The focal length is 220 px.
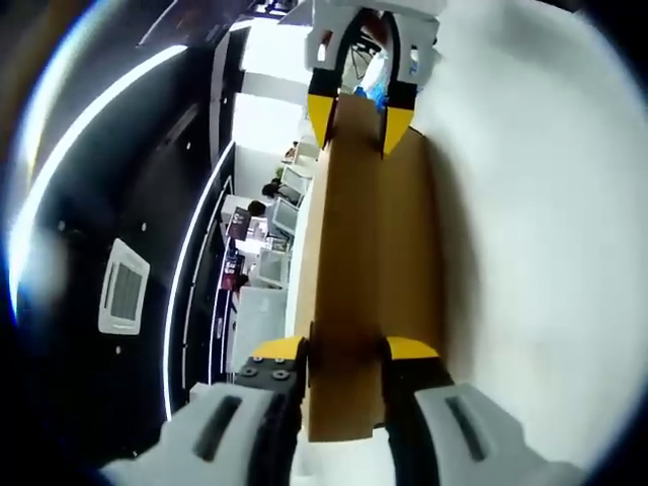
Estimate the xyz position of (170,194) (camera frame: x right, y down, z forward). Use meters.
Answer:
(-2.858, -0.853, 2.731)

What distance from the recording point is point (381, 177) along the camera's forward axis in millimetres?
163

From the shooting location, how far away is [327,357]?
0.349ft

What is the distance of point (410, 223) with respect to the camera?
0.168 m

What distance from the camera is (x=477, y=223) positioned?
14.5cm

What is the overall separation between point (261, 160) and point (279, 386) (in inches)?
238.36

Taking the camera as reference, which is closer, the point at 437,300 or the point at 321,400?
the point at 321,400

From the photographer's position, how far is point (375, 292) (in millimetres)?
129

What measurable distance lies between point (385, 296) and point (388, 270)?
18 millimetres

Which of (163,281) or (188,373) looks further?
(188,373)

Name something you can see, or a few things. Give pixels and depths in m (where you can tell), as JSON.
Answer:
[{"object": "shoe box", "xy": [349, 273], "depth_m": 0.126}, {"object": "counter", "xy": [537, 263]}]

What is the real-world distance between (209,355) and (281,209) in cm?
457.6

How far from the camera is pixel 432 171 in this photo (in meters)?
0.207

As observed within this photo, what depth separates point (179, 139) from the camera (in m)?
2.521

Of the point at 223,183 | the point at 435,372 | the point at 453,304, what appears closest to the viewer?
the point at 435,372

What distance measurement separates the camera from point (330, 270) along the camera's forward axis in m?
0.122

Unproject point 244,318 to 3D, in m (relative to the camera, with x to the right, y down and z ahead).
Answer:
(-0.478, 0.372, 0.967)

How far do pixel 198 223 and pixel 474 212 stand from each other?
5154 mm
